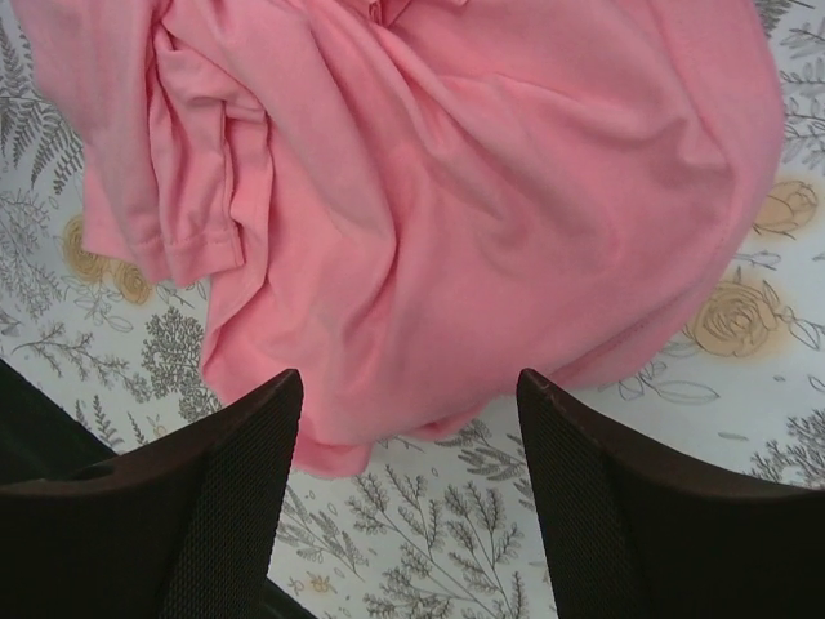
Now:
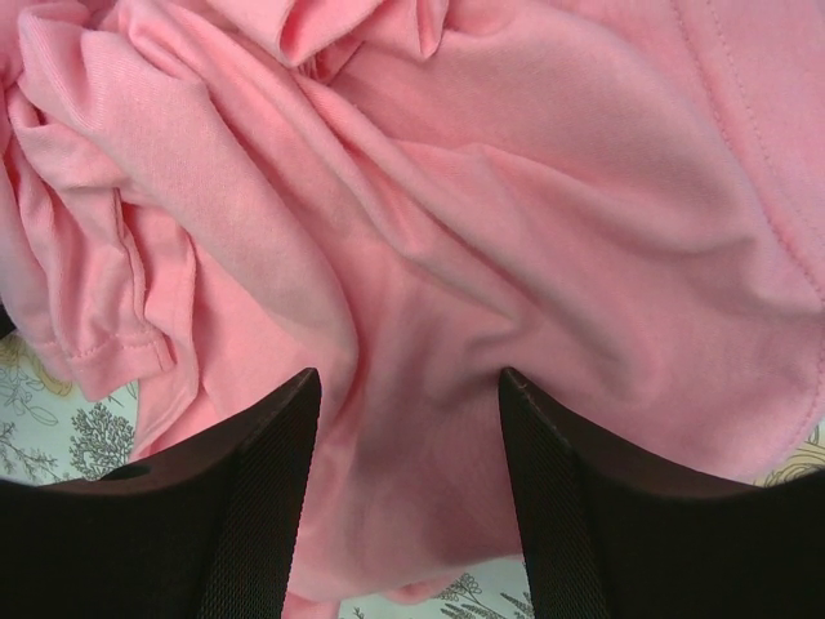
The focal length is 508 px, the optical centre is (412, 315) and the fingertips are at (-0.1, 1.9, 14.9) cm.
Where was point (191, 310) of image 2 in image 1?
[268, 207]
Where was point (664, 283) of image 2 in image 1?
[624, 166]
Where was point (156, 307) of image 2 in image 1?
[240, 206]
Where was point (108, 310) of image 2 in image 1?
[203, 206]
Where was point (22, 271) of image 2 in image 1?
[140, 172]
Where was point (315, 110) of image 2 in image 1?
[380, 46]
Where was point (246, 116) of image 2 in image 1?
[331, 48]
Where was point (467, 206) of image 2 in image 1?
[484, 120]
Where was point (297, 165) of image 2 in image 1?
[363, 89]
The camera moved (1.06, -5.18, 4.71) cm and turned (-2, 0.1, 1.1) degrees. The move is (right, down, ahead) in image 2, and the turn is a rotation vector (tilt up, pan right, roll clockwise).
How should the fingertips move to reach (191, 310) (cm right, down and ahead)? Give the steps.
Match in image 1: (268, 207)
Lens distortion: small
Corrected for the turn = (268, 207) rotated by (2, -0.1, -1.1) degrees = (264, 191)
Shift in y = 191 - 310 = -119 px
Pixels from centre = 191 - 315 = -124 px
Depth = (focal length × move down - pixels from centre × move ahead) / shift = (508 × (-5.18) - (-124) × 4.71) / (-119) = (-2631.44 - (-584.04)) / (-119) = -2047.4 / (-119) = 17.2 cm
Right of the camera = (x - centre x) × depth / focal length = (191 - 412) × 17.2 / 508 = -7.5 cm
Down from the camera = (y - centre y) × depth / focal length = (310 - 315) × 17.2 / 508 = -0.2 cm
From the fingertips = (right, down, depth) - fingertips = (-7.5, -0.2, 17.2) - (-0.1, 1.9, 14.9) = (-7.4, -2.1, 2.3) cm
Between the fingers? no
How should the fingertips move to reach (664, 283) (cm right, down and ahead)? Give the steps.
Match in image 1: (624, 166)
Lens distortion: small
Corrected for the turn = (624, 166) rotated by (2, -0.1, -1.1) degrees = (622, 143)
Shift in y = 143 - 283 = -140 px
Pixels from centre = 143 - 315 = -172 px
Depth = (focal length × move down - pixels from centre × move ahead) / shift = (508 × (-5.18) - (-172) × 4.71) / (-140) = (-2631.44 - (-810.12)) / (-140) = -1821.32 / (-140) = 13.0 cm
Right of the camera = (x - centre x) × depth / focal length = (664 - 412) × 13.0 / 508 = 6.4 cm
Down from the camera = (y - centre y) × depth / focal length = (283 - 315) × 13.0 / 508 = -0.8 cm
From the fingertips = (right, down, depth) - fingertips = (6.4, -0.8, 13.0) - (-0.1, 1.9, 14.9) = (6.5, -2.7, -1.9) cm
Between the fingers? no
